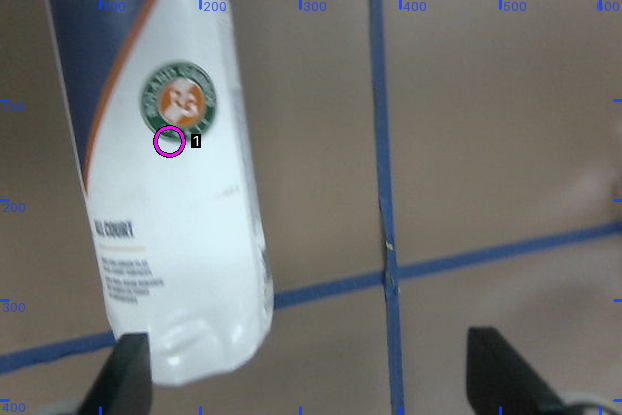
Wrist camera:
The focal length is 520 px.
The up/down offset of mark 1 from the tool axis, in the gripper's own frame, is 59 mm up.
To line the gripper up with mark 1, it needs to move 48 mm left.
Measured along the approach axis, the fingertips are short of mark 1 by 37 mm.
